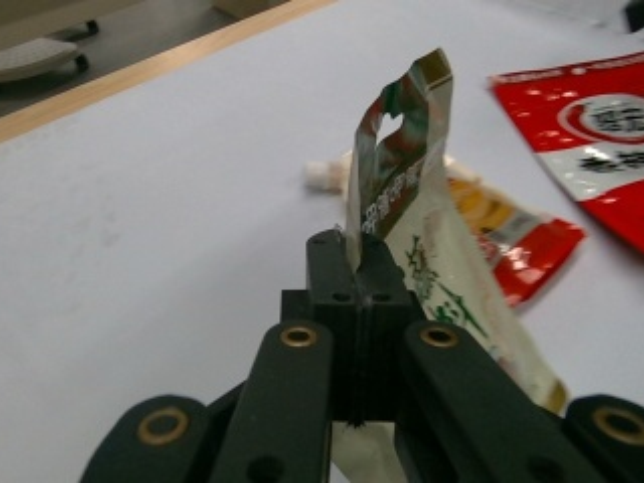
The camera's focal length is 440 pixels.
Query: Does the camera see the point at (73, 162) from a shorter distance than the point at (419, 21)? Write 1 for yes and 0 for no.
Result: 1
Query: I'd like the distance from the camera to the point at (447, 409). Tell me briefly.
Result: About 5.8cm.
Query: What is the distance between the camera and the point at (91, 423)? Answer in a sentence.
Result: I'd say 21.4cm.
Query: Could you work out the distance between the point at (91, 423) and the point at (292, 47)? Tell me briefly.
Result: 40.2cm or so.
Query: What is the direct line distance between the point at (419, 21) and the point at (73, 162)? Tell me briefly.
Result: Close to 39.0cm.
Query: Range to the point at (19, 39)? Answer in a sentence.
Result: The camera is 116.0cm from the point at (19, 39).
